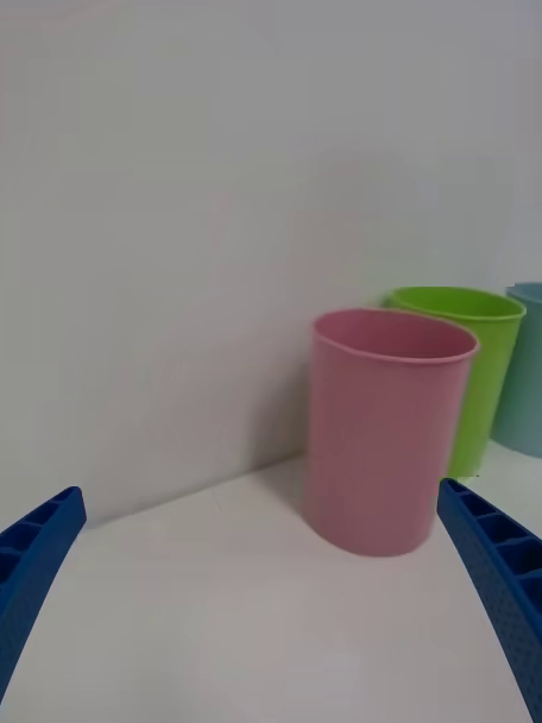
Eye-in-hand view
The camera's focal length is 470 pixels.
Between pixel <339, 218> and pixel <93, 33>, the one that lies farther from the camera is pixel <339, 218>.
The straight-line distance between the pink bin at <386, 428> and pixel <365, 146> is 0.330 m.
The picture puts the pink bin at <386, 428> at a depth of 0.425 m.
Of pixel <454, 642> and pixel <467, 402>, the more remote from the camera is pixel <467, 402>.
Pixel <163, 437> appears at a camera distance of 0.526 m.
